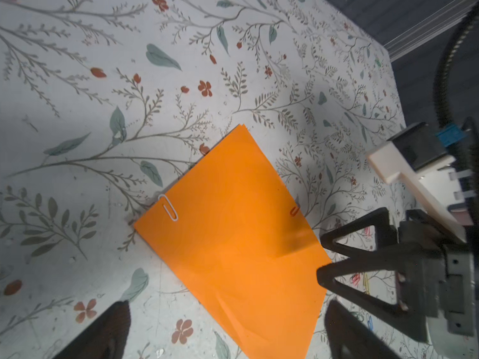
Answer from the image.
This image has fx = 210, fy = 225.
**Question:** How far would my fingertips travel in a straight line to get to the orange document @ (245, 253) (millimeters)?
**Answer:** Around 112 millimeters to the orange document @ (245, 253).

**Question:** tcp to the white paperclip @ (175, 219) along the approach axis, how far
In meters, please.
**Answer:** 0.082 meters along the approach axis.

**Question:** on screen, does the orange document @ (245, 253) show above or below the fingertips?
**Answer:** The orange document @ (245, 253) appears above the fingertips in the photo.

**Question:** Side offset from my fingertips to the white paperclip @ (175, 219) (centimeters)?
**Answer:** 4.0 centimeters to the left, approximately.

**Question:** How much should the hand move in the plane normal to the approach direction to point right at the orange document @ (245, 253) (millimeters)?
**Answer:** The gripper should go 20 millimeters to the right and 55 millimeters down.

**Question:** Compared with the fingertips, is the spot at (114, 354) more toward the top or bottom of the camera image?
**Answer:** The spot at (114, 354) is nearer the bottom of the camera image than the fingertips.

